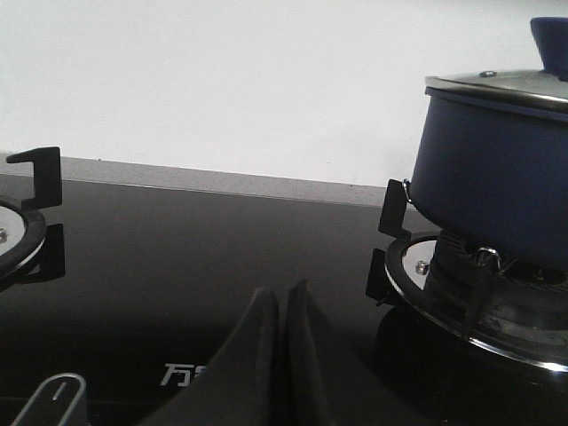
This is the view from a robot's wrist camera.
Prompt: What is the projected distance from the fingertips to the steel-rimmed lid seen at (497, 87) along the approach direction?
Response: 6.0 in

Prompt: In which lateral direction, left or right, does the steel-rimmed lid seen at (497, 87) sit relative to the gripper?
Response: right

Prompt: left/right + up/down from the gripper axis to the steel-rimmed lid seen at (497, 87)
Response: right 4.8 in, up 1.7 in

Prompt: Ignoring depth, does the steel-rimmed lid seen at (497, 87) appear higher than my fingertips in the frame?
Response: yes

